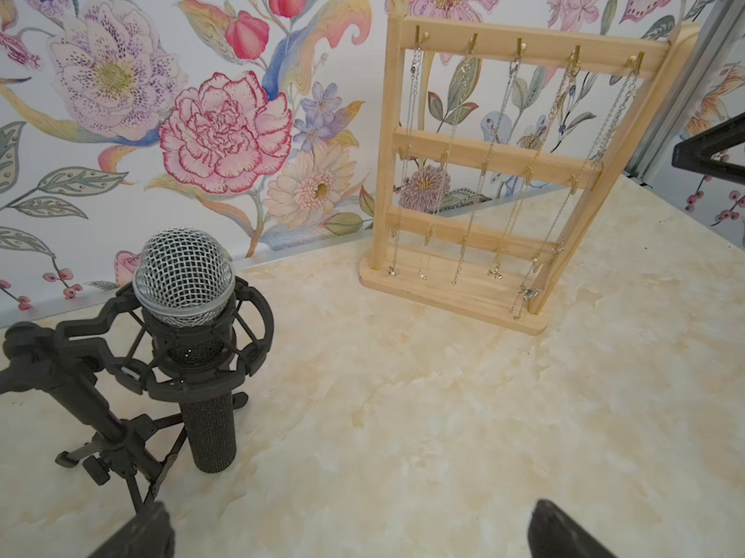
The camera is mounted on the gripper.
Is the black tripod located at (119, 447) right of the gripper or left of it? left
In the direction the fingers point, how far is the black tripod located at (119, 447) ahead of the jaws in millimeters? 134
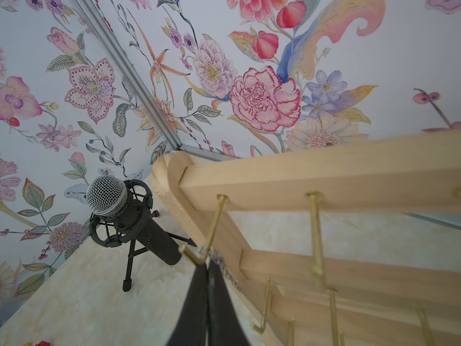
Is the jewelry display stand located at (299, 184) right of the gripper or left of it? right
